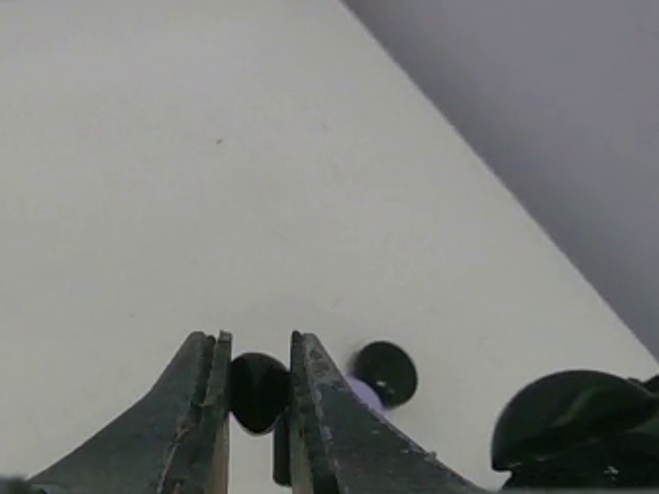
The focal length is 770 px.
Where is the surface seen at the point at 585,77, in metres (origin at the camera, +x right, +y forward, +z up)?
(0.241, 0.754, 0.161)

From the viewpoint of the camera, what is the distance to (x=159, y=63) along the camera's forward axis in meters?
0.651

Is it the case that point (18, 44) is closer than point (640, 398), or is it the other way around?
point (640, 398)

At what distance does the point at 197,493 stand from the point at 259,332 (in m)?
0.459

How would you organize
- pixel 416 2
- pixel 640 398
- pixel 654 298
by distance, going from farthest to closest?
pixel 416 2 > pixel 654 298 > pixel 640 398

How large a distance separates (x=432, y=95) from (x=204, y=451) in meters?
0.798

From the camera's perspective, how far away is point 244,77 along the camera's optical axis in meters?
0.696

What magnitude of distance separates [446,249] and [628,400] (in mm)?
478

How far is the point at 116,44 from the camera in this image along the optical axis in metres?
0.640

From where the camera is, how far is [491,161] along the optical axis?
82.4 centimetres

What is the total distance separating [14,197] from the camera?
0.501 meters

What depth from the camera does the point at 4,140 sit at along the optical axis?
1.723 feet

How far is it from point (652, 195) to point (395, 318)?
304mm

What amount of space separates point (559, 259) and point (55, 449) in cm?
51.9

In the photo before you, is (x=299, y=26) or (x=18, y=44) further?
(x=299, y=26)

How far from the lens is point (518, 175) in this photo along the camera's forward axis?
32.15 inches

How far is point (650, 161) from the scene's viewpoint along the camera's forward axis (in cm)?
73.8

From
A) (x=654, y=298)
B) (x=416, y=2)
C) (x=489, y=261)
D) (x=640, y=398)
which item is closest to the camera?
(x=640, y=398)

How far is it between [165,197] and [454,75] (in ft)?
1.318

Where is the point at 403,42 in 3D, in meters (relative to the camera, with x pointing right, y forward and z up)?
(0.080, 0.866, 0.227)

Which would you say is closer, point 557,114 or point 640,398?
point 640,398

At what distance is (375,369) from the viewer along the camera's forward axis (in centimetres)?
54.3

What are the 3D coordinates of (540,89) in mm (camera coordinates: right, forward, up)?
(207, 784, 156)
